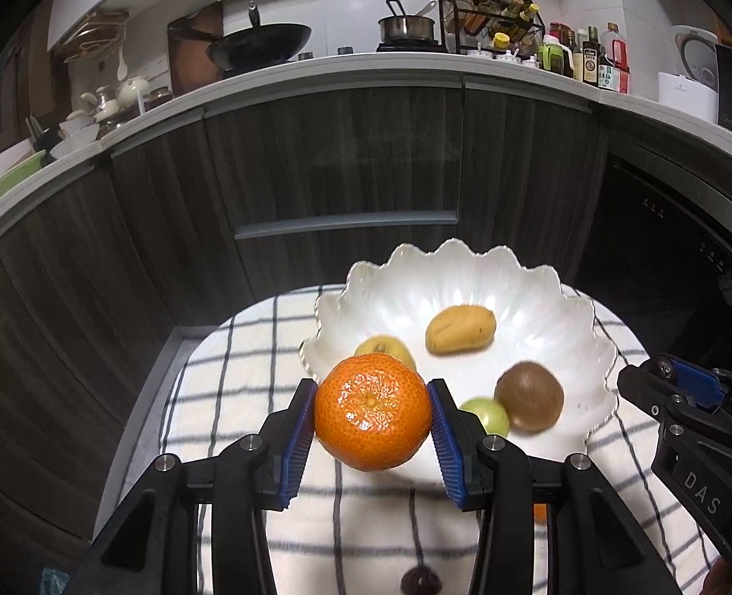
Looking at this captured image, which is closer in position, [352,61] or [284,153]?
[352,61]

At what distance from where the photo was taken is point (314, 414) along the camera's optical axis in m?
0.10

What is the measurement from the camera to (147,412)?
2.474 ft

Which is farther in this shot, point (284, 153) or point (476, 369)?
point (284, 153)

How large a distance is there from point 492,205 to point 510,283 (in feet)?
1.48

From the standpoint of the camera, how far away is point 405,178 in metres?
0.67

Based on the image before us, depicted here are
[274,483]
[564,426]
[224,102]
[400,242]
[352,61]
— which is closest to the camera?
[274,483]

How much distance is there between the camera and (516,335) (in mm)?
308

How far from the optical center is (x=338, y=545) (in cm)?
16.9

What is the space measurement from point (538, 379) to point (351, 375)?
184 millimetres

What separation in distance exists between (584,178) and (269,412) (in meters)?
0.88

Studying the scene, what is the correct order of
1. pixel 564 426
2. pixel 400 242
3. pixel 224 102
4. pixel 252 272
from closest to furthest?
pixel 564 426 < pixel 224 102 < pixel 400 242 < pixel 252 272

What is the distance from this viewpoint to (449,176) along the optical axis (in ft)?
2.15

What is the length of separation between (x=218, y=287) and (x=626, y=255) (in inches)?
45.35

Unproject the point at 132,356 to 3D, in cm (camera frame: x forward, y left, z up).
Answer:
(72.7, 73.8, -17.6)

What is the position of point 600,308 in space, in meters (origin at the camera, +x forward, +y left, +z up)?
(0.337, -0.336, -0.012)

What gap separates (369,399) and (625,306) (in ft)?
2.59

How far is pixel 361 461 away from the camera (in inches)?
3.54

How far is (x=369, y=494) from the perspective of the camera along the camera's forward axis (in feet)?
0.67

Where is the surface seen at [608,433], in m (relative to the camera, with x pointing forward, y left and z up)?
(0.203, -0.240, -0.132)

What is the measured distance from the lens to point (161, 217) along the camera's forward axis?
27.68 inches

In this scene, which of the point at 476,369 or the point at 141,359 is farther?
the point at 141,359

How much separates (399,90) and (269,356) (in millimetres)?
579
